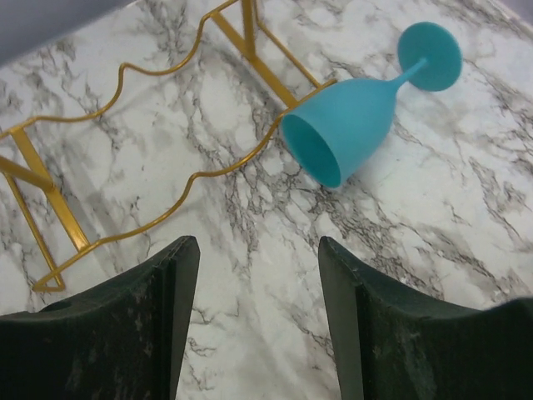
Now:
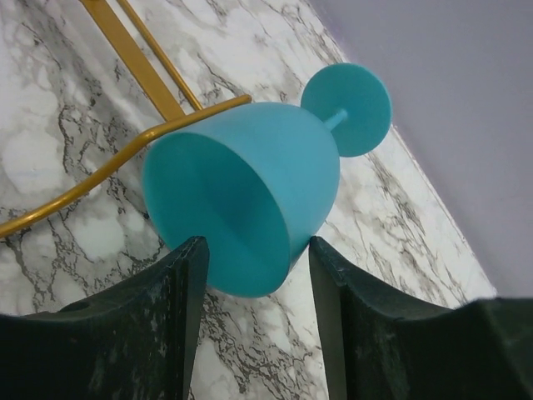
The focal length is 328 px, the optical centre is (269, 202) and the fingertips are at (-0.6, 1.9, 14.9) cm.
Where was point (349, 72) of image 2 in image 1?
[424, 28]
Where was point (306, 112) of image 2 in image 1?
[371, 78]
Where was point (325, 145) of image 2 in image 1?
[381, 100]
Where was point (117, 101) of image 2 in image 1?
[276, 99]
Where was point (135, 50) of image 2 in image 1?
[269, 75]
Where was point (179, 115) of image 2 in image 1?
[293, 102]
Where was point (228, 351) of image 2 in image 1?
[337, 218]
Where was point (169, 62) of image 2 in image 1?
[302, 66]
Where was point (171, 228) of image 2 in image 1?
[302, 158]
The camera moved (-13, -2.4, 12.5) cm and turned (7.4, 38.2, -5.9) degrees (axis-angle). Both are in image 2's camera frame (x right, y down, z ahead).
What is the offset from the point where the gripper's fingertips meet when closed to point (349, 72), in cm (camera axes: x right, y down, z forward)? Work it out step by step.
Same point in image 1: (424, 28)
Lens distortion: small
Corrected for the turn = (424, 28) rotated by (-7.4, -38.2, 5.9) degrees = (205, 95)
Parallax in x = 205 - 349 = -144 px
Pixels from centre = 205 - 269 = -64 px
Depth = (focal length * move right - pixels from centre * move ahead) / parallax = (328 * (-13) - (-64) * 12.5) / (-144) = (-4264 - (-800)) / (-144) = -3464 / (-144) = 24.1 cm
Right of the camera = (x - centre x) * depth / focal length = (349 - 269) * 24.1 / 328 = 5.9 cm
Down from the camera = (y - centre y) * depth / focal length = (72 - 202) * 24.1 / 328 = -9.6 cm
Offset = (right, down, depth) - fingertips = (5.9, -9.6, 24.1) - (-0.6, 1.9, 14.9) = (6.5, -11.5, 9.2) cm
If I closed now, would that point be between the fingertips? no
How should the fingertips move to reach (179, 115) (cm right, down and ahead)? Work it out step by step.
Same point in image 1: (293, 102)
Lens distortion: small
Corrected for the turn = (293, 102) rotated by (-7.4, -38.2, 5.9) degrees = (62, 125)
Parallax in x = 62 - 179 = -117 px
Pixels from centre = 62 - 269 = -207 px
Depth = (focal length * move right - pixels from centre * move ahead) / parallax = (328 * (-13) - (-207) * 12.5) / (-117) = (-4264 - (-2587.5)) / (-117) = -1676.5 / (-117) = 14.3 cm
Right of the camera = (x - centre x) * depth / focal length = (179 - 269) * 14.3 / 328 = -3.9 cm
Down from the camera = (y - centre y) * depth / focal length = (115 - 202) * 14.3 / 328 = -3.8 cm
Offset = (right, down, depth) - fingertips = (-3.9, -3.8, 14.3) - (-0.6, 1.9, 14.9) = (-3.3, -5.7, -0.6) cm
If I closed now, would that point be between the fingertips? no
